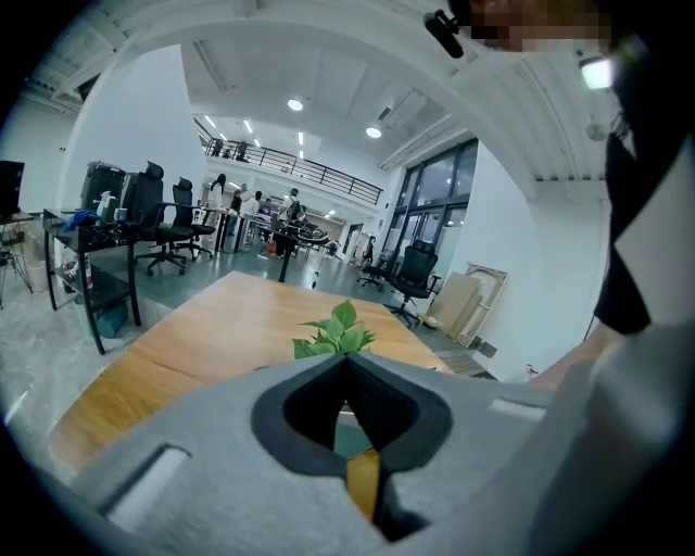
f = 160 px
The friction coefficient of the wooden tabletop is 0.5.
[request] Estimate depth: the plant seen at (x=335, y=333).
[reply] 0.30 m from the camera.
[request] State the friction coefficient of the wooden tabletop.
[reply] The friction coefficient of the wooden tabletop is 0.5.
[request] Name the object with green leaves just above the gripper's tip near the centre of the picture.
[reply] A leafy green plant.
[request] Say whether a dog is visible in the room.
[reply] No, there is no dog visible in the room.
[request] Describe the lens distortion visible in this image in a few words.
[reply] Strong fisheye distortion with dark corners.
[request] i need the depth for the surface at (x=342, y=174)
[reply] Roughly 6.09 m from the viewpoint.
